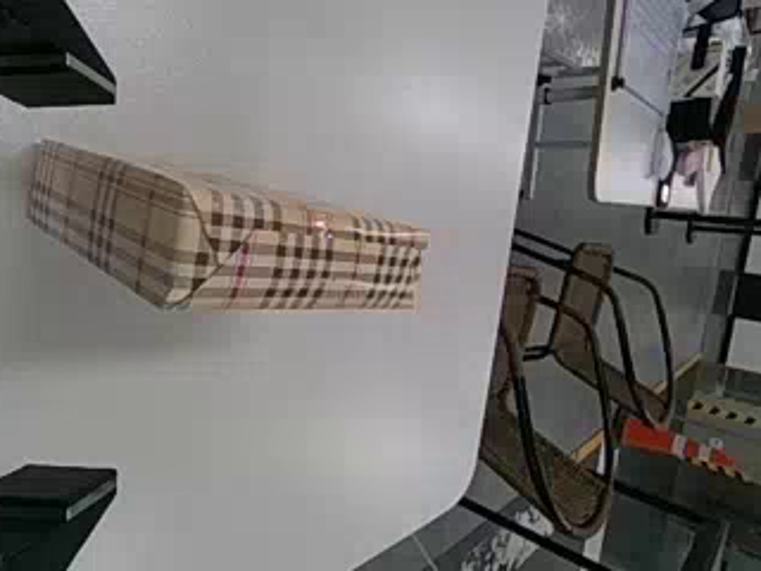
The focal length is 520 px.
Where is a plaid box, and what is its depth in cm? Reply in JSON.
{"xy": [212, 243], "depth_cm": 12.2}
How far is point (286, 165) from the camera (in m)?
0.271
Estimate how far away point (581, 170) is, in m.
2.796
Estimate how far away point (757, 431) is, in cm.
621.2
